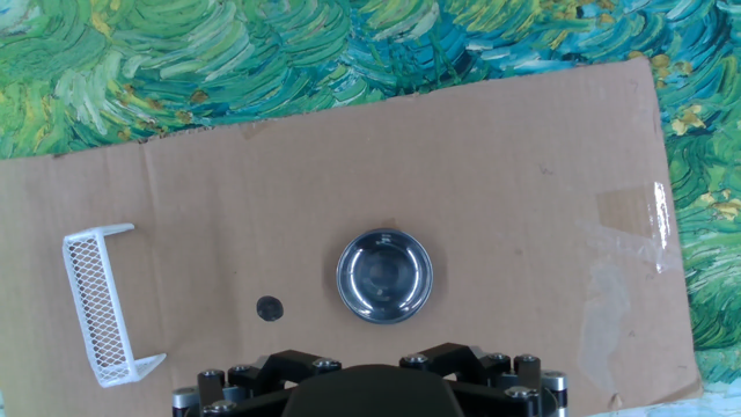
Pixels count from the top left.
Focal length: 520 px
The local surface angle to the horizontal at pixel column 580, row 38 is 0°.
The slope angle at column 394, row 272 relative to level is 4°.
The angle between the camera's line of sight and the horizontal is 90°.
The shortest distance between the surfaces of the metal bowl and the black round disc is 0.051 m.
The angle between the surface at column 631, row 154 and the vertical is 89°.
